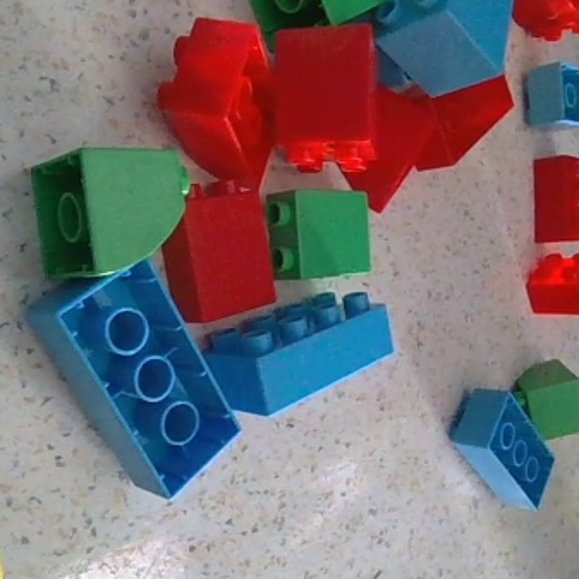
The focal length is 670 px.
Q: How far should the jaws open to grab the blue lego at (112, 330)? (in mm)
A: 36
Q: Quick check: width of the green lego at (109, 205)? (in mm)
A: 29
Q: Length of the green lego at (109, 205) (longest side)? (in mm)
A: 41
Q: how far away is the blue lego at (112, 330) from the green lego at (109, 205)
(in mm)
A: 38
Q: Along the viewing direction, how far away is the blue lego at (112, 330)? (in mm)
A: 188
Q: depth from camera for the long blue brick at (493, 433)
(in mm)
A: 311
Q: Give me the width of the long blue brick at (493, 433), please. (in mm)
A: 36
